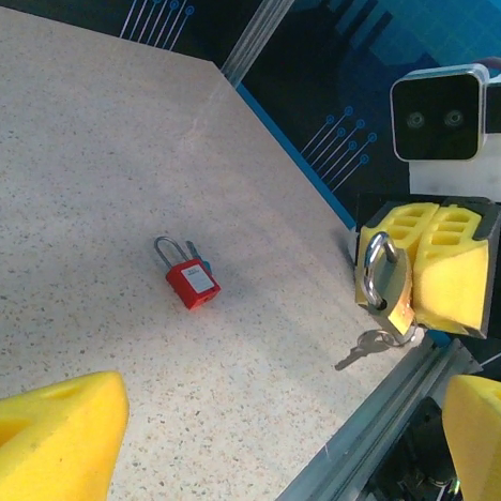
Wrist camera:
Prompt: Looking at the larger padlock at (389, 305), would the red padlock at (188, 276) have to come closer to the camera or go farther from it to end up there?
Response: closer

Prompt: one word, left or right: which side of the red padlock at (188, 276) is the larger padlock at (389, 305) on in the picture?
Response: right

